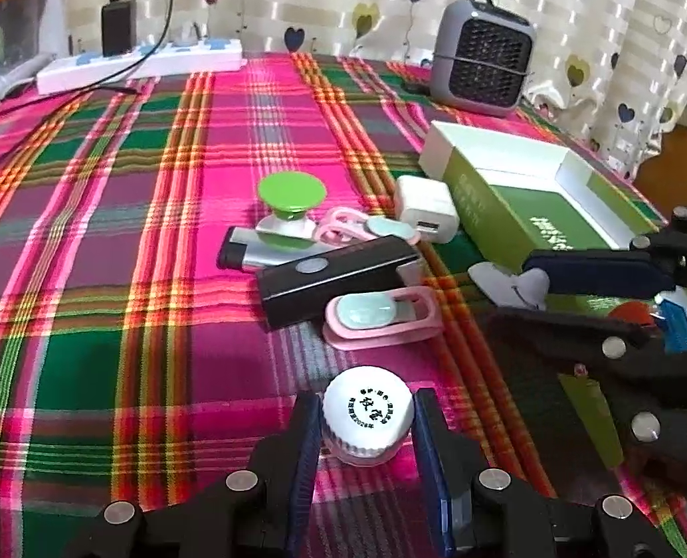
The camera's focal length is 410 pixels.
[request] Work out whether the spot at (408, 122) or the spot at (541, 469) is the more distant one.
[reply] The spot at (408, 122).
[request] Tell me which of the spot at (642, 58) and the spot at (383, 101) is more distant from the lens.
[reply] The spot at (642, 58).
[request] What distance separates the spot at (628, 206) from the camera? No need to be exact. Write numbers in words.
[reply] Twenty-six centimetres.
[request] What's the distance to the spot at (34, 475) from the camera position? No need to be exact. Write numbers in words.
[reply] Ten centimetres.
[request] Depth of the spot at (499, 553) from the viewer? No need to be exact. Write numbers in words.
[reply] Six centimetres.
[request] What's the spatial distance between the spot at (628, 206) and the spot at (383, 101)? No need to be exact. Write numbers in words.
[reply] Twenty-six centimetres.
